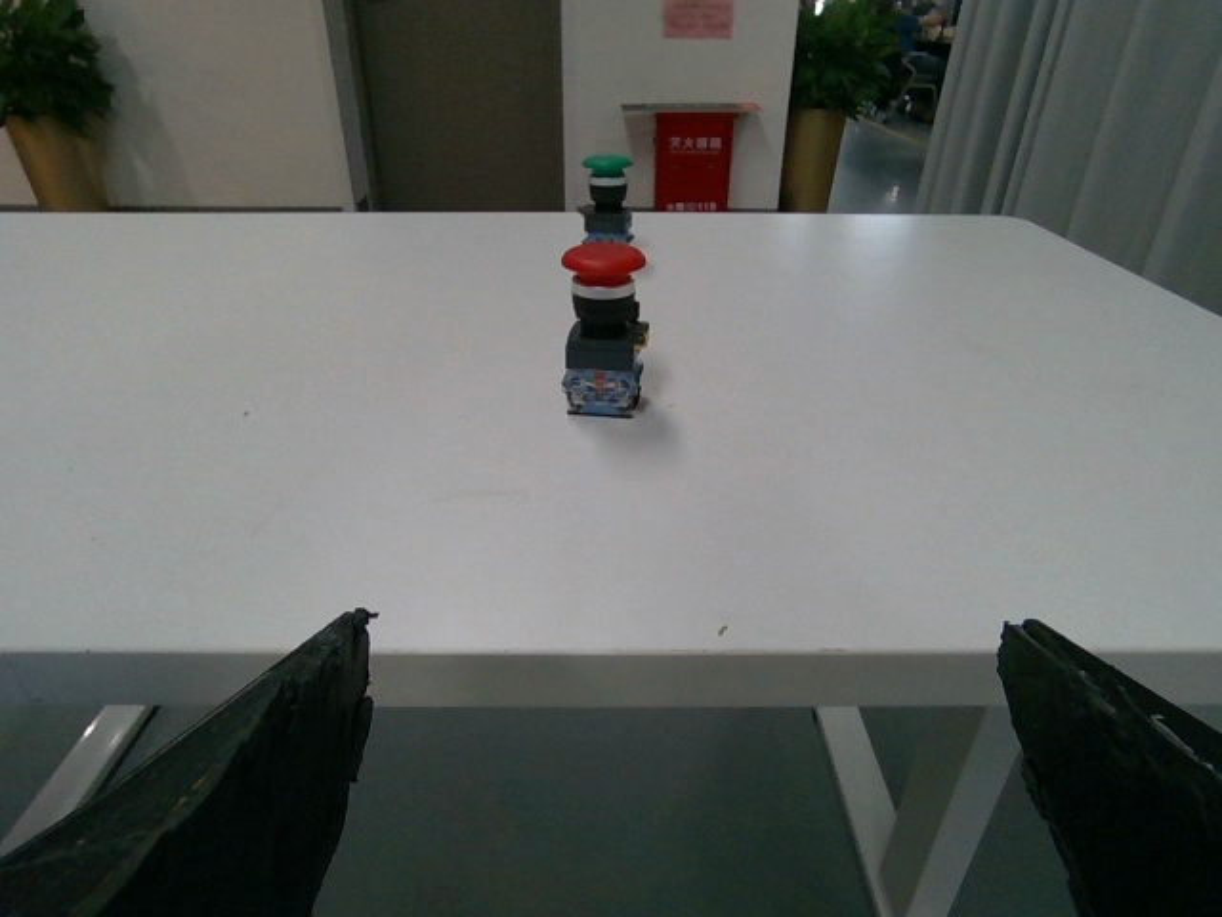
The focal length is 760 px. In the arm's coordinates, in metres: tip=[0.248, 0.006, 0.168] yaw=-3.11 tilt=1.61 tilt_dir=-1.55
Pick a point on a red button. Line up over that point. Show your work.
Red button: at (606, 335)
Going straight down, the gripper lands: below the image
Offset right in the image ≈ -0.011 m
Offset up in the image ≈ 0.254 m
Image right, in the arm's axes = (cos(yaw), sin(yaw)) = (cos(-3.11), sin(-3.11)) = (-1.000, -0.032)
Image up, in the arm's axes = (-sin(yaw), cos(yaw)) = (0.032, -1.000)
Move = offset right × image right + offset up × image up = -0.011 × (-1.000, -0.032) + 0.254 × (0.032, -1.000) = (0.019, -0.254) m
Goal = tip + move = (0.248, 0.006) + (0.019, -0.254) = (0.267, -0.248) m
Distance to move = √(0.019² + (-0.254)²) = 0.255 m
Lined up to begin with (within 0.02 m)? 0.255 ≥ 0.02, so no
